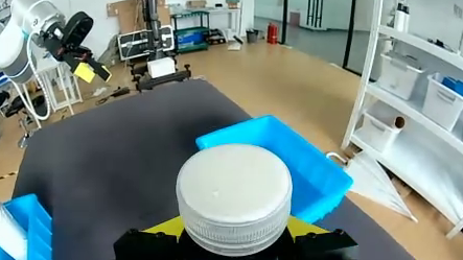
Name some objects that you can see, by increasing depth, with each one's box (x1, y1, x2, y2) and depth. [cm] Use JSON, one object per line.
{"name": "blue plastic bin", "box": [196, 116, 352, 223], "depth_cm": 37.5}
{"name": "white plastic bin", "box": [378, 54, 423, 100], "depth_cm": 107.8}
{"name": "white plastic bin", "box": [361, 112, 401, 152], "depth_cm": 129.4}
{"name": "red fire extinguisher", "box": [267, 23, 278, 44], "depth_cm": 425.8}

